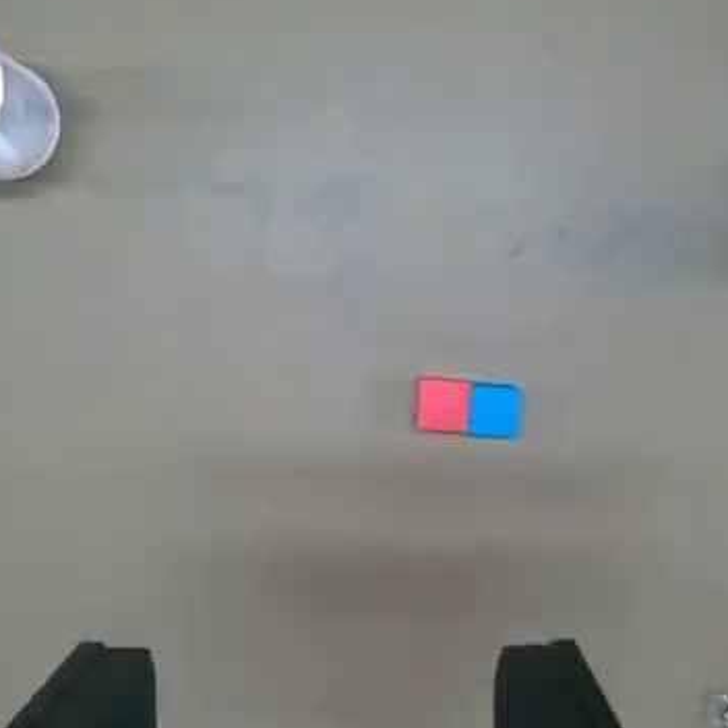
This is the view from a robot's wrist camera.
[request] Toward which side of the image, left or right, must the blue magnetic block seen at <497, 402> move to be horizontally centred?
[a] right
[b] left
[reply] [b] left
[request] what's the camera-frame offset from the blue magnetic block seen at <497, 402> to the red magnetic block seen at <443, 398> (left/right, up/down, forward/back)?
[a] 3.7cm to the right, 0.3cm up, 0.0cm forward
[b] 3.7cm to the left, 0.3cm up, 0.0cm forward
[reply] [b] 3.7cm to the left, 0.3cm up, 0.0cm forward
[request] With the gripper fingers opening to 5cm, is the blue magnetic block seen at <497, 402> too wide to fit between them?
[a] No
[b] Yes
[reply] [a] No
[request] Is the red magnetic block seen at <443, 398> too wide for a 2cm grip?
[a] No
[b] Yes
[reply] [b] Yes
